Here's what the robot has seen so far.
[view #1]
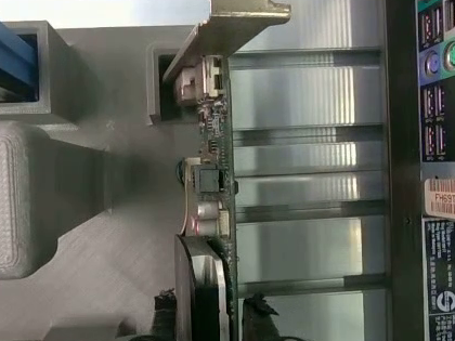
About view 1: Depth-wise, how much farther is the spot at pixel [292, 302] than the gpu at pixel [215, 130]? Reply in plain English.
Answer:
Along the viewing axis, the spot at pixel [292, 302] lies beyond the gpu at pixel [215, 130] by 78 mm.
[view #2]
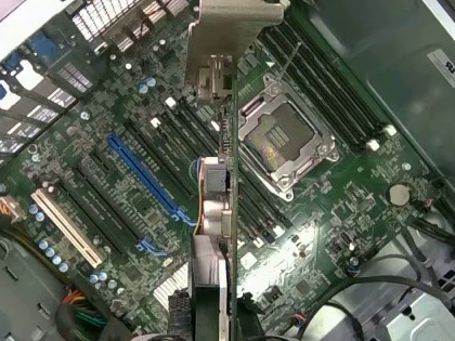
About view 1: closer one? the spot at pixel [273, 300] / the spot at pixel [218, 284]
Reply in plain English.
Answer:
For the spot at pixel [273, 300] versus the spot at pixel [218, 284], closer to the camera is the spot at pixel [218, 284].
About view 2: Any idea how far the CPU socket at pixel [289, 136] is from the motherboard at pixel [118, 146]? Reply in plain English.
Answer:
In the real scene, the CPU socket at pixel [289, 136] and the motherboard at pixel [118, 146] are separated by 155 mm, point to point.
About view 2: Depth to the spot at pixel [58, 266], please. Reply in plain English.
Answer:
Along the camera's viewing axis, the spot at pixel [58, 266] is 370 mm out.
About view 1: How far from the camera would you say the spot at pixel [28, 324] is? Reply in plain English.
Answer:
The spot at pixel [28, 324] lies at roughly 202 mm from the camera.
